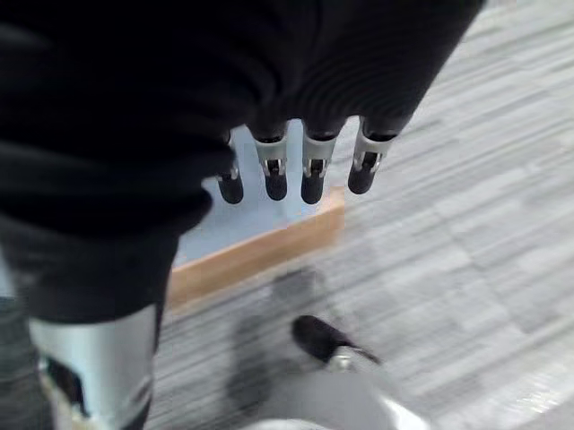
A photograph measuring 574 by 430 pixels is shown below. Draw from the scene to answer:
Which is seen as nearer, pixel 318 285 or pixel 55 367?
pixel 55 367

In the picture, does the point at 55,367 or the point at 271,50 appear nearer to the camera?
the point at 271,50

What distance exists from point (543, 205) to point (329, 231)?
1.381 feet

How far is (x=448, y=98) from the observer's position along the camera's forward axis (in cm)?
63.8

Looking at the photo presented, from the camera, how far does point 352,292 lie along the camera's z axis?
1.763 ft

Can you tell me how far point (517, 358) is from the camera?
46.2cm

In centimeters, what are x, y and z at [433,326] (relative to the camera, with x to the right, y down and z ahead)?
(28.2, 17.2, 49.7)

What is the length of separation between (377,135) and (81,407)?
13.7 centimetres

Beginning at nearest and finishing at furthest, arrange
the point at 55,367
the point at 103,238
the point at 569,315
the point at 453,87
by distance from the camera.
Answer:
the point at 103,238
the point at 55,367
the point at 569,315
the point at 453,87

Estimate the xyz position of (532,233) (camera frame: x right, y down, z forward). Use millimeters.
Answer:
(480, 7, 520)

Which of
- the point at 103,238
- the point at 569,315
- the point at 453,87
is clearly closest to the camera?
the point at 103,238

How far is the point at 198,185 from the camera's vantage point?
7.0 centimetres

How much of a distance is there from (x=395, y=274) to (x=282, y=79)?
0.531 m

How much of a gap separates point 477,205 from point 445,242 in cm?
10.2

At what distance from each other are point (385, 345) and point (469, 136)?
471mm

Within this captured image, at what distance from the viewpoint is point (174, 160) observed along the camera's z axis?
0.199 ft

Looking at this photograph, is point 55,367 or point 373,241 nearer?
point 55,367

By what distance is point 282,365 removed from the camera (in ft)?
1.697

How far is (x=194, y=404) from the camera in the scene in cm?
51.5

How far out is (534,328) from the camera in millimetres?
472

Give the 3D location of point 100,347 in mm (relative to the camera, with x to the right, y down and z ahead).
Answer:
(-48, 33, 78)

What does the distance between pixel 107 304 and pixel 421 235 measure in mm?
581

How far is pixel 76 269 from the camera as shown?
65mm
